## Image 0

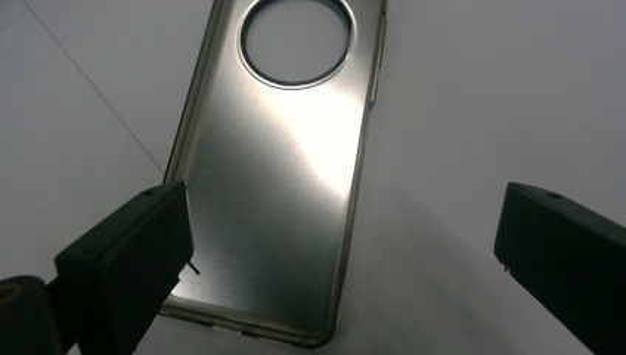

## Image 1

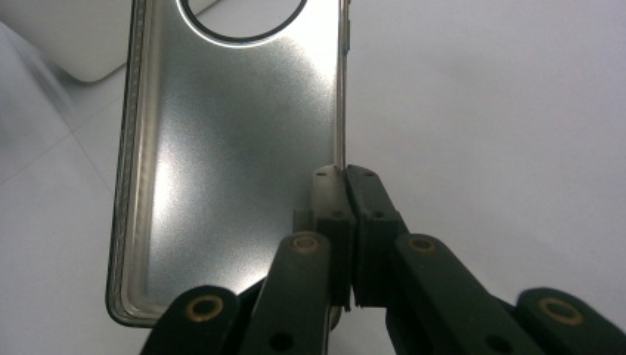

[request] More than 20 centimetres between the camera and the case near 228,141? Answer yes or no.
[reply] no
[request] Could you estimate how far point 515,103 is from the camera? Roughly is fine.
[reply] 21 centimetres
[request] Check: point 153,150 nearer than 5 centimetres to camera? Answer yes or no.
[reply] no
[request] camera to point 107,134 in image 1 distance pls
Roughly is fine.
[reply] 26 centimetres
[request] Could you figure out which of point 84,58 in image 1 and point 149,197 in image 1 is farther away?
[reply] point 84,58 in image 1
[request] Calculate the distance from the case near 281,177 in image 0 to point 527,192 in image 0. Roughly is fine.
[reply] 9 centimetres
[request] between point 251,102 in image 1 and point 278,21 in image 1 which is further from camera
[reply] point 278,21 in image 1
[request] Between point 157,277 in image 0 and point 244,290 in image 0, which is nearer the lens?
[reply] point 157,277 in image 0
